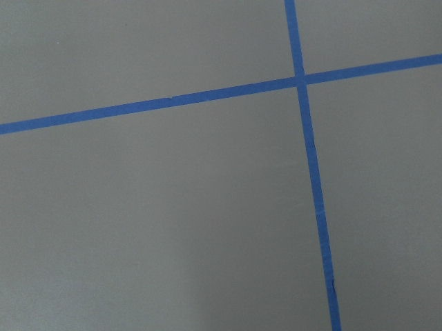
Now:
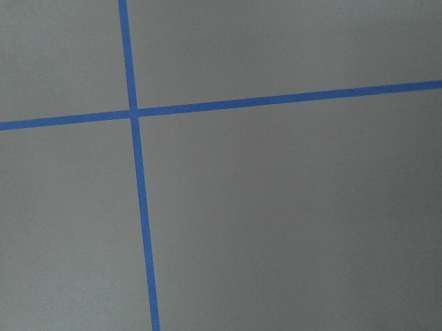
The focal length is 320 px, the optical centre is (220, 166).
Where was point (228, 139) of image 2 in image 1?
[33, 167]
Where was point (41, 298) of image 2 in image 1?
out of view
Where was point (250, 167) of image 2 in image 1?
[62, 198]
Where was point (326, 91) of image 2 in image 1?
[143, 101]
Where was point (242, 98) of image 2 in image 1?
[44, 117]
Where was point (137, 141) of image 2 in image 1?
out of view
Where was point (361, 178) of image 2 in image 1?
[195, 202]
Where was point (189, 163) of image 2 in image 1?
out of view
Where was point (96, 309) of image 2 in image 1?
out of view
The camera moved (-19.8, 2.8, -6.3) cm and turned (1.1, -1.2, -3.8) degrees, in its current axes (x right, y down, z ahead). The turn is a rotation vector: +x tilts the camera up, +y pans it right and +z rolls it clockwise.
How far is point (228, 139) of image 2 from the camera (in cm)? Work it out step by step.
Match in image 1: (33, 167)
Lens distortion: small
Without the rotation = (33, 167) rotated by (-1.1, 1.2, 3.8) degrees = (42, 161)
Shift in x = 42 - 228 = -186 px
Pixels from centre = 42 - 220 = -178 px
Depth = (focal length * move right - pixels from centre * move ahead) / shift = (320 * (-19.8) - (-178) * (-6.3)) / (-186) = (-6336 - 1121.4) / (-186) = -7457.4 / (-186) = 40.1 cm
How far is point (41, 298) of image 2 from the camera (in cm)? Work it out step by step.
Match in image 1: out of view, so can't triangulate
Depth ~ 41.5 cm
